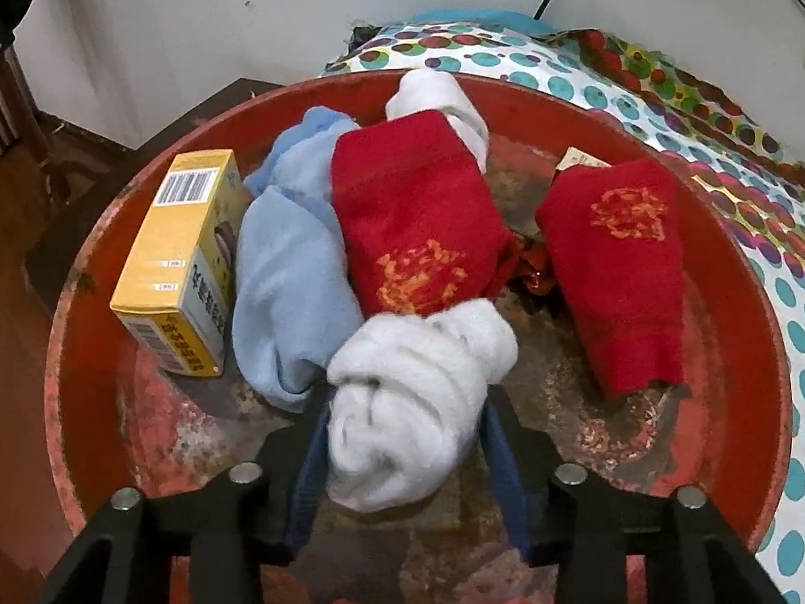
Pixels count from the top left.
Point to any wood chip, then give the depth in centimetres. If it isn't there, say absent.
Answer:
absent
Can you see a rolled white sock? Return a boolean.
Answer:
True
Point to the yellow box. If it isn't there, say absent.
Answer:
[178, 261]
